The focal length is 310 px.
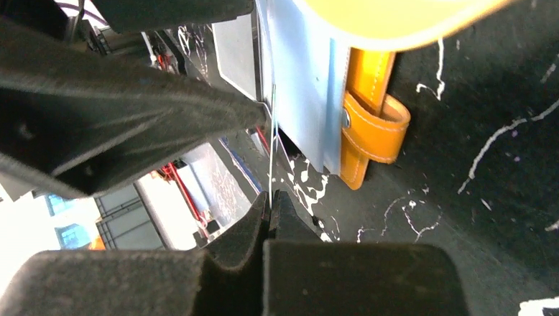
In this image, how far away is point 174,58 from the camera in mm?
388

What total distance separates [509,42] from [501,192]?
5.1 cm

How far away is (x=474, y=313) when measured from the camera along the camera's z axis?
140 mm

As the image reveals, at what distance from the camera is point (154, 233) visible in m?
2.253

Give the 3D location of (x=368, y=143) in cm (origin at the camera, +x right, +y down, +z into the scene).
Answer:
(3.8, -0.6, 13.0)

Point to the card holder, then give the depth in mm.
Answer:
(307, 93), 156 mm

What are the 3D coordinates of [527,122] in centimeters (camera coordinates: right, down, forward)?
(7.3, -1.0, 8.8)

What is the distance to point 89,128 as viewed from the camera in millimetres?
112

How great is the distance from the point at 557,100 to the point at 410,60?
1.84 inches

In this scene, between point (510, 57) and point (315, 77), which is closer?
point (510, 57)

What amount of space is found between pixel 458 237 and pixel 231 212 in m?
0.447

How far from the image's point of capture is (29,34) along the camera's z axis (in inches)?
3.22

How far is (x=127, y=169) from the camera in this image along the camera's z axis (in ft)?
0.425

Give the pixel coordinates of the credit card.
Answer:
[272,150]

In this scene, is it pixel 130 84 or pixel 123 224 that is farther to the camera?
pixel 123 224

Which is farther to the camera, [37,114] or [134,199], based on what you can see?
[134,199]

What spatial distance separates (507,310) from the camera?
124 millimetres

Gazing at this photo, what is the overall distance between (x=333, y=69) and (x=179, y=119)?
6.5cm

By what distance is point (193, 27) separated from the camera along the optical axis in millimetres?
293
